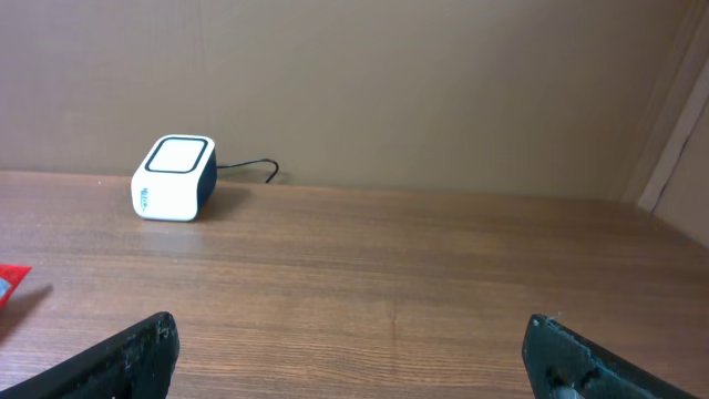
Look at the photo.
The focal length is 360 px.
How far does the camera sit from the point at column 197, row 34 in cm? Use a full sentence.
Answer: From the viewpoint of this photo, the point at column 197, row 34 is 53.9cm away.
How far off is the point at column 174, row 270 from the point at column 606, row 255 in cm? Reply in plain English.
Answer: Straight-line distance, the point at column 606, row 255 to the point at column 174, row 270: 55.2cm.
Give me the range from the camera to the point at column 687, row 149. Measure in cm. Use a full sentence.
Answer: The range from the camera to the point at column 687, row 149 is 57.9cm.
